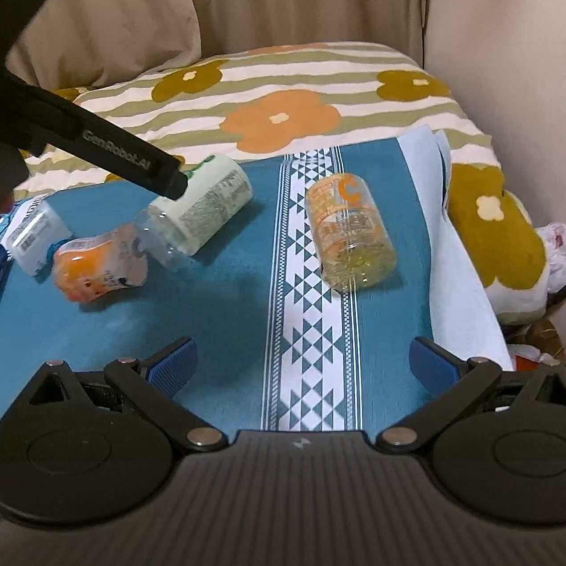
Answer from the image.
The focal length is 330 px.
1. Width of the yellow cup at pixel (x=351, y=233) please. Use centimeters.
5.4
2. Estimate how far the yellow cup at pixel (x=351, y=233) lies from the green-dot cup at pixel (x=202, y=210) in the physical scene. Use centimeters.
12.8
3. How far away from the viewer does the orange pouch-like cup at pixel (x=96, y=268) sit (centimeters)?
24.4
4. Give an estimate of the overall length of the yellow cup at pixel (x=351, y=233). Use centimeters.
9.5
